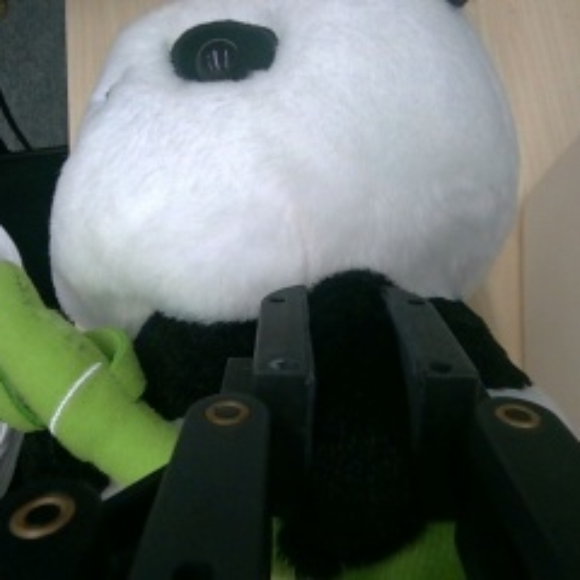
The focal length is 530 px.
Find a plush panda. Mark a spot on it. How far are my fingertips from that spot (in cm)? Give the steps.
Where the fingertips would meet: pixel (330, 330), depth ≈ 11.2 cm
Plush panda: pixel (296, 158), depth ≈ 12.3 cm
Forward = object depth - fingertip depth = 12.3 - 11.2 = 1.1 cm
Right of the fingertips ≈ -0.7 cm
Down from the fingertips ≈ -3.9 cm
Total distance = √(forward² + right² + down²) = √(1.1² + (-0.7)² + (-3.9)²) = 4.1 cm
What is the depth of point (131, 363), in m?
0.11
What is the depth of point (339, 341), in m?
0.10
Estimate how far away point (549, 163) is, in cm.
30.6
